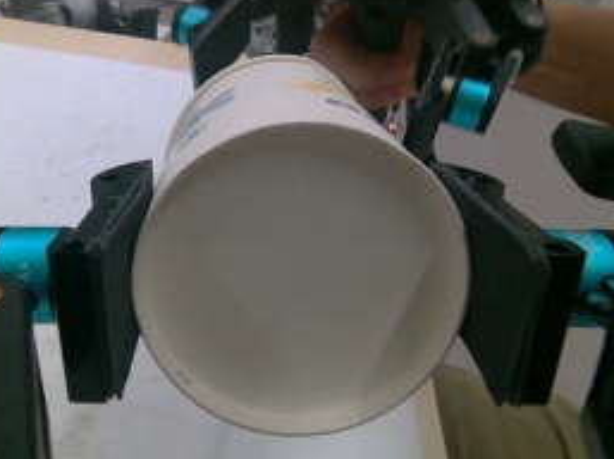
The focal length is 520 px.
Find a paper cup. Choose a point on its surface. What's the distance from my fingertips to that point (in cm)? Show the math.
Where the fingertips would meet: at (288, 230), depth ~ 11.4 cm
Paper cup: at (302, 276), depth ~ 8.4 cm
Forward = object depth - fingertip depth = 8.4 - 11.4 = -3.0 cm
Right of the fingertips ~ 0.0 cm
Down from the fingertips ~ 0.5 cm
Straight-line distance = sqrt(forward**2 + right**2 + down**2) = sqrt((-3.0)**2 + 0.0**2 + 0.5**2) = 3.0 cm
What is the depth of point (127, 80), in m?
0.48
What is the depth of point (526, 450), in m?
0.32
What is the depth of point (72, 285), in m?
0.07
